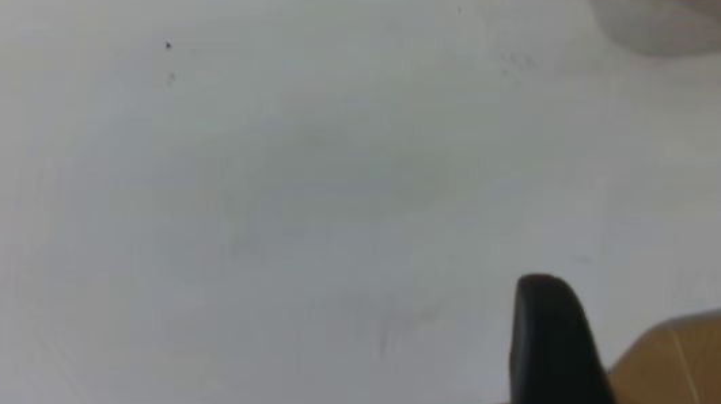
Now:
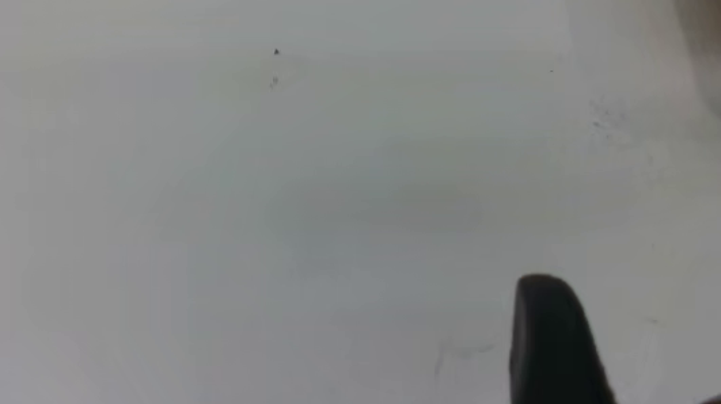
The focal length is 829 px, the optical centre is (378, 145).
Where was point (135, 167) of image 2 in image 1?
[37, 189]
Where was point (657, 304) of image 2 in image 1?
[587, 240]
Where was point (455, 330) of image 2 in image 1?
[396, 300]
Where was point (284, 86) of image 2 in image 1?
[182, 79]
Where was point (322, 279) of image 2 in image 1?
[254, 274]
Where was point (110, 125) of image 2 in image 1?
[3, 149]
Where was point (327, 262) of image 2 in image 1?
[257, 255]
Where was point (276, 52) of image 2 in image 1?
[167, 46]
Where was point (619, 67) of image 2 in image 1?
[518, 9]
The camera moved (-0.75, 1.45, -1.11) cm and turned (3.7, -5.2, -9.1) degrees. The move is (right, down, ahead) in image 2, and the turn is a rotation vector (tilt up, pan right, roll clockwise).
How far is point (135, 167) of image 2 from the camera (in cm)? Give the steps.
Same point in image 1: (37, 189)
Lens distortion: small
With the camera's turn undone = (37, 189) rotated by (-3.7, 5.2, 9.1) degrees = (114, 193)
Parallax in y = 193 - 167 = 26 px
Pixels from centre = 193 - 145 = 48 px
Depth = (focal length · move down - pixels from centre · move ahead) / parallax = (829 · 1.45 - 48 · (-1.11)) / 26 = (1202.05 - (-53.28)) / 26 = 1255.33 / 26 = 48.3 cm
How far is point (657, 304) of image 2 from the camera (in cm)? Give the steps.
Same point in image 1: (587, 240)
Lens distortion: small
With the camera's turn undone = (587, 240) rotated by (-3.7, 5.2, 9.1) degrees = (649, 337)
Parallax in y = 337 - 304 = 33 px
Pixels from centre = 337 - 145 = 192 px
Depth = (focal length · move down - pixels from centre · move ahead) / parallax = (829 · 1.45 - 192 · (-1.11)) / 33 = (1202.05 - (-213.12)) / 33 = 1415.17 / 33 = 42.9 cm
